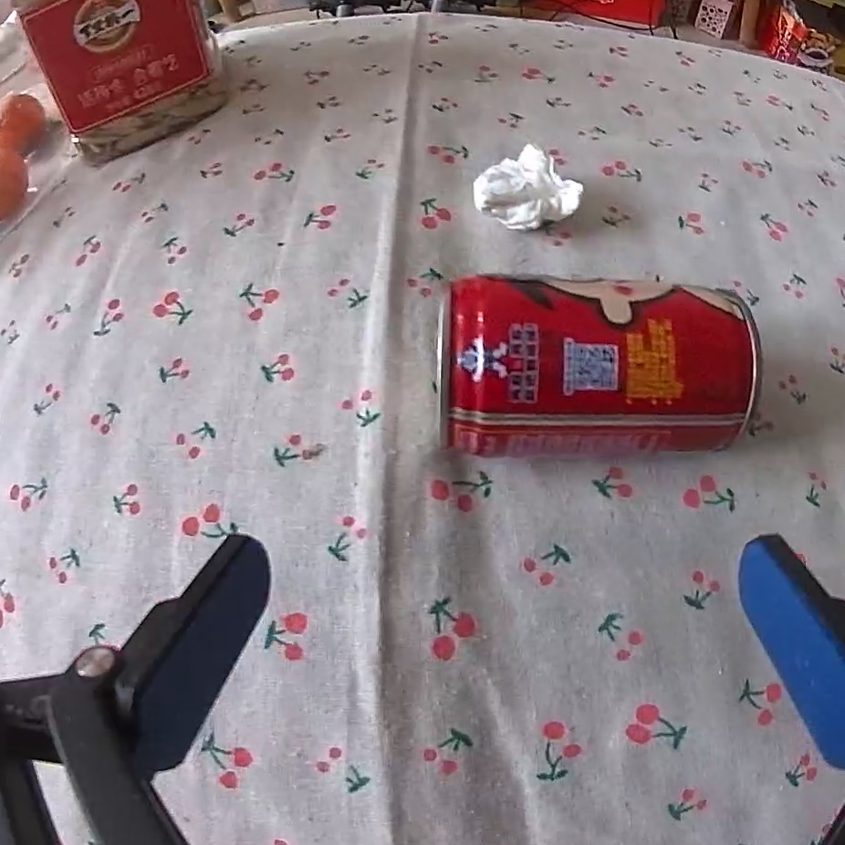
**Question:** Where should a text box go to avoid covering the red label located at <112, 46>, right or left?
**Answer:** right

**Question:** Poking the red label located at <112, 46> so it moves away from the image's vertical centre line: right or left side?
**Answer:** right

**Question:** If a grayscale depth render shows close things white and distant things black, which would be blacker, the white tissue located at <523, 194> or the red drink can located at <548, 367>?
**Answer:** the white tissue

**Question:** Pulled directly away from the camera, would the red drink can located at <548, 367> lead the way ahead of the white tissue located at <523, 194>?
**Answer:** no

